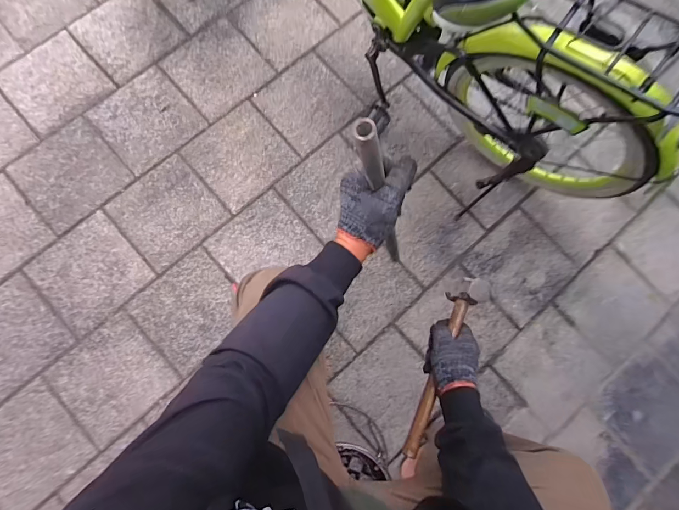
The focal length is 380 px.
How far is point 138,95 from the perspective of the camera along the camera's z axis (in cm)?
109.7

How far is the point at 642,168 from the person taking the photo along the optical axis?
730mm

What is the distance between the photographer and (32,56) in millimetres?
1116

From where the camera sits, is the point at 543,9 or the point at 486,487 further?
the point at 543,9

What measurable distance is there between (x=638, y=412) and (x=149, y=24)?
5.790ft

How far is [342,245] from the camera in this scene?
19.75 inches

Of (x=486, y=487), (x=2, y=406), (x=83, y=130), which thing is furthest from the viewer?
(x=83, y=130)

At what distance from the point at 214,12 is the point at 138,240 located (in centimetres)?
71.5

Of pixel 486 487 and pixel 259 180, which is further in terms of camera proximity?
pixel 259 180

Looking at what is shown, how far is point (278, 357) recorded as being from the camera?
16.71 inches

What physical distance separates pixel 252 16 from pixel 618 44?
98.6 cm

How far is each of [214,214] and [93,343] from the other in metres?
0.445

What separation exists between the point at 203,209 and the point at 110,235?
249mm

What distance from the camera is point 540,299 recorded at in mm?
1048

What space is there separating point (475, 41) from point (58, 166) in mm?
1072

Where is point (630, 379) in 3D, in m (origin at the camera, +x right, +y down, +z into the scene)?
(0.788, 0.336, 1.019)

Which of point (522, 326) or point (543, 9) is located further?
point (543, 9)

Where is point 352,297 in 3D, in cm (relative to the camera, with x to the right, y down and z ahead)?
(3.5, 11.4, 101.9)

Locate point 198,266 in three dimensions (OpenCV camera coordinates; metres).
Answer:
(-0.374, 0.032, 1.015)

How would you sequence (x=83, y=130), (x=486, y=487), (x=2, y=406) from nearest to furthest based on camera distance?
1. (x=486, y=487)
2. (x=2, y=406)
3. (x=83, y=130)

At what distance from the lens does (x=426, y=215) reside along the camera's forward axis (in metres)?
1.060

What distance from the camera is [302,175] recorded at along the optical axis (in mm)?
1080

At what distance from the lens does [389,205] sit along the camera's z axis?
45.7cm
